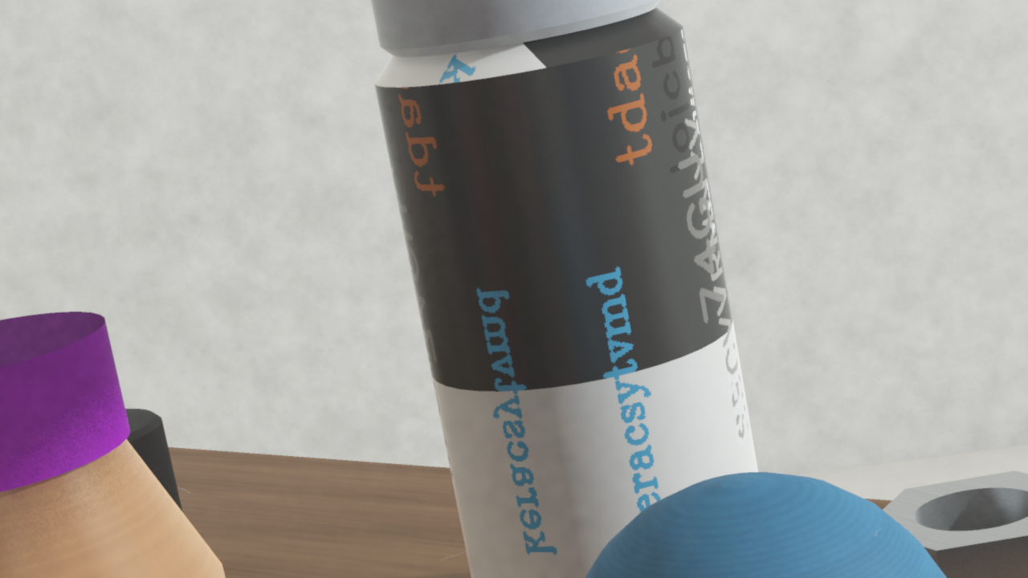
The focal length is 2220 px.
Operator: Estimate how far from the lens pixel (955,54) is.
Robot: 3.31 m
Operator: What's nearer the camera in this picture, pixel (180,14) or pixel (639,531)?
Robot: pixel (639,531)
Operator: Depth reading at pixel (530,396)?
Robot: 0.43 m
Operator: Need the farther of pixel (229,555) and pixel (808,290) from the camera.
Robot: pixel (808,290)
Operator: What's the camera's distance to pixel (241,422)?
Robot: 3.61 m
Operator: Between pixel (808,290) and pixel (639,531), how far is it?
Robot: 3.16 m
